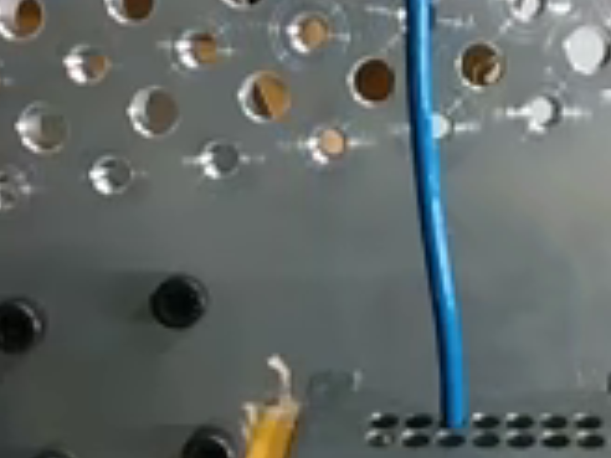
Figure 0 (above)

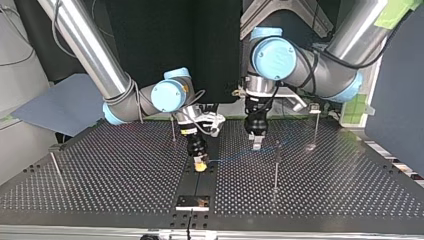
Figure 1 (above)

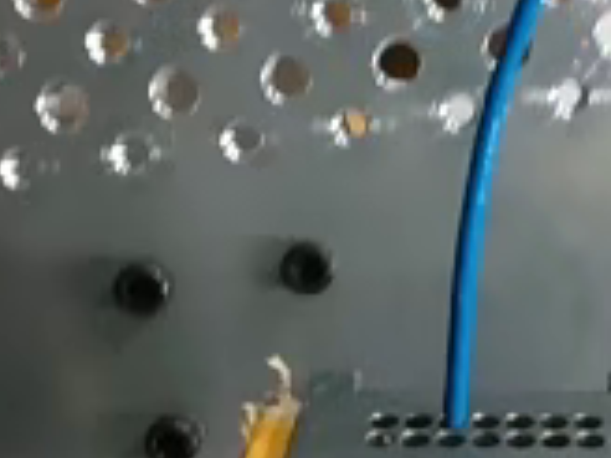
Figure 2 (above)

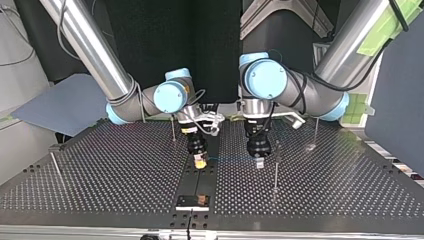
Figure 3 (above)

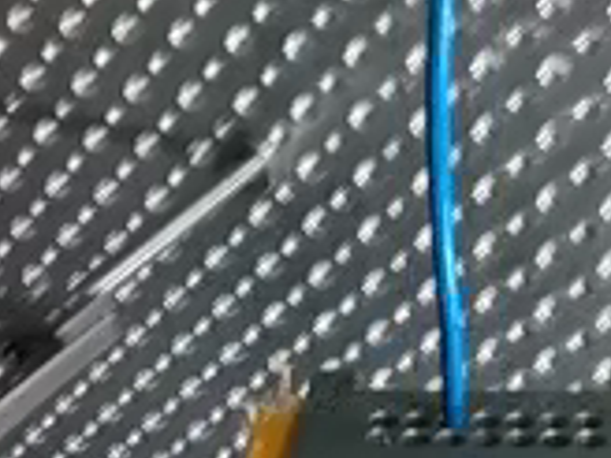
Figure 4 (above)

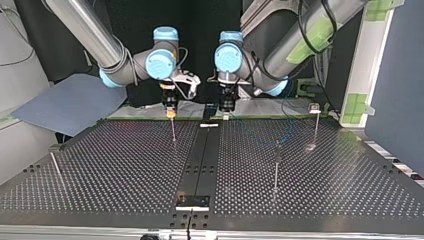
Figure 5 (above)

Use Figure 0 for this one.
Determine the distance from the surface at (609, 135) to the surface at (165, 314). The actual distance between the surface at (609, 135) and the surface at (165, 314) is close to 0.089 m.
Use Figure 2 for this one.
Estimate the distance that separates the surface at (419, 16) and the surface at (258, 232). The surface at (419, 16) and the surface at (258, 232) are 0.049 m apart.
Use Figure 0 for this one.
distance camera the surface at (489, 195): The image puts the surface at (489, 195) at a depth of 0.207 m.
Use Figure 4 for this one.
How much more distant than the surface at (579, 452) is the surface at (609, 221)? The range offset of the surface at (609, 221) beyond the surface at (579, 452) is 0.219 m.
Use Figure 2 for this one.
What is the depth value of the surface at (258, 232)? From the lens, the surface at (258, 232) is about 0.209 m away.
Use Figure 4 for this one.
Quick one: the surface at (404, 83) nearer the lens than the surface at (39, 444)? Yes.
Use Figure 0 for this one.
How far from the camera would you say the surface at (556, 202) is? Looking through the camera, the surface at (556, 202) is about 0.206 m away.
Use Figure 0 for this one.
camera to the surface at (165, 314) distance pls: The surface at (165, 314) is at a depth of 0.213 m.
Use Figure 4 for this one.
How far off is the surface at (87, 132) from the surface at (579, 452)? Straight-line distance, the surface at (579, 452) to the surface at (87, 132): 0.314 m.
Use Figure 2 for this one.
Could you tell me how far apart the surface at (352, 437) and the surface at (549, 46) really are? Going straight from the surface at (352, 437) to the surface at (549, 46) covers 0.106 m.
